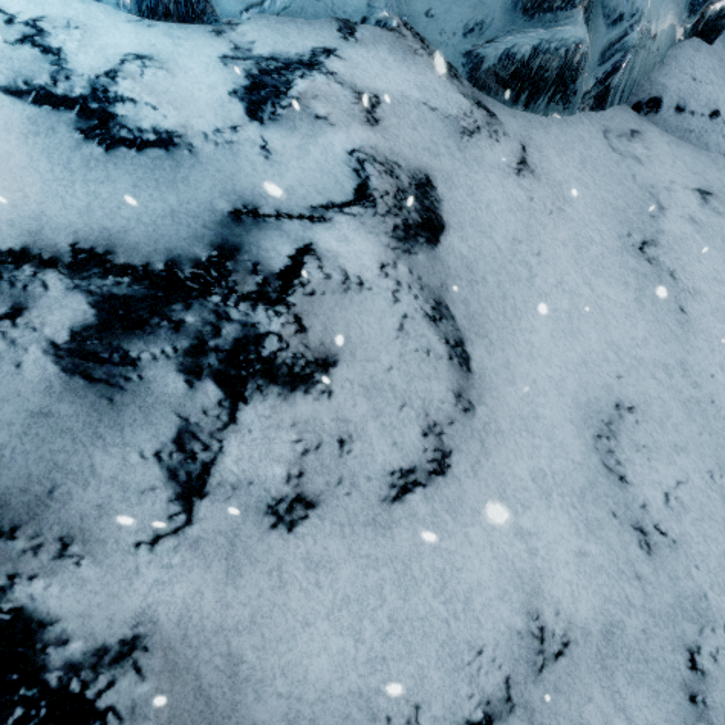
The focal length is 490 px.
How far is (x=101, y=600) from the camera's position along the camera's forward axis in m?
2.47

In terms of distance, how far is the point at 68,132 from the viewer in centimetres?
406

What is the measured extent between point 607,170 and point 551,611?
5559 millimetres

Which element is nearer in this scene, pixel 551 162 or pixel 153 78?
pixel 153 78

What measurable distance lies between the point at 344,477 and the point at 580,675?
214 cm

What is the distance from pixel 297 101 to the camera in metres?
4.71

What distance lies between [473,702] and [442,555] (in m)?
0.88

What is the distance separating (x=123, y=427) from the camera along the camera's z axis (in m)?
2.94

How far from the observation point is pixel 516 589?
3350mm

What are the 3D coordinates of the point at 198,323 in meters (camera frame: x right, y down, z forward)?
(-1.11, -0.25, 3.33)

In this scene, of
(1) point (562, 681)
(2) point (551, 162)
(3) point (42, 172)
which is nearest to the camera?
(1) point (562, 681)

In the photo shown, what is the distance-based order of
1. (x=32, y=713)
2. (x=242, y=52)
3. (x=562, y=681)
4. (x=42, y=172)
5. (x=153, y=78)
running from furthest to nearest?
(x=242, y=52), (x=153, y=78), (x=42, y=172), (x=562, y=681), (x=32, y=713)

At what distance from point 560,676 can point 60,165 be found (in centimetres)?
526

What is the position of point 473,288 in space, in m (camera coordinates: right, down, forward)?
(1.02, -0.67, 4.56)

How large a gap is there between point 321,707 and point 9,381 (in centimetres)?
264

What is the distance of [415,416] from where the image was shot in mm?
3622

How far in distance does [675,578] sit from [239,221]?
4456 mm

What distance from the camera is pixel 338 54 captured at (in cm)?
536

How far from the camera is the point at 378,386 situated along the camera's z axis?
359cm

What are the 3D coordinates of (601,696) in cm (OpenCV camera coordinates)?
(166, 232, 325)

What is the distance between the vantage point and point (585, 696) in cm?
321

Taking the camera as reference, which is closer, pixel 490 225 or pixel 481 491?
pixel 481 491

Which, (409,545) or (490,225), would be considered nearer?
(409,545)
